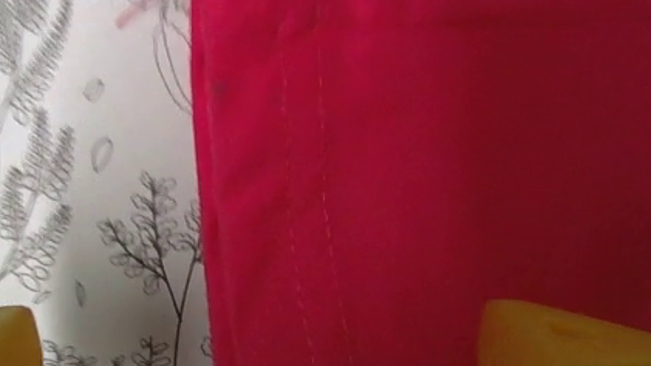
- Determine the axial distance between the fingertips and the red cloth at (469, 57). Roughly is fine. Answer in a sentence.
- Projected onto the approach axis, the distance from the fingertips to the red cloth at (469, 57) comes to 38 mm.
- What lateral offset separates the red cloth at (469, 57) from the gripper's fingertips? Roughly is fine. Answer in a sentence.
- The horizontal offset in the image from the tool tip to the red cloth at (469, 57) is 41 mm to the right.
- Up or down from the gripper's aim in the wrist cam: how far to the red cloth at (469, 57)? Roughly is fine. Answer in a sentence.
- To bring the jaws onto the red cloth at (469, 57) vertically in the wrist view, the gripper should travel 31 mm up.
